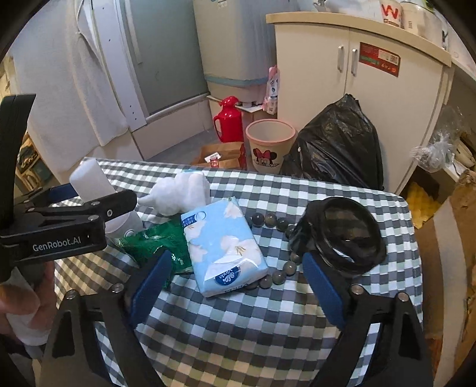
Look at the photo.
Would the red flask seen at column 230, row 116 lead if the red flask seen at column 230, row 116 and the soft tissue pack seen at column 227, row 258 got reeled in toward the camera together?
no
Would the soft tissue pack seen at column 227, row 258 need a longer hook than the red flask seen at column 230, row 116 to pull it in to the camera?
no
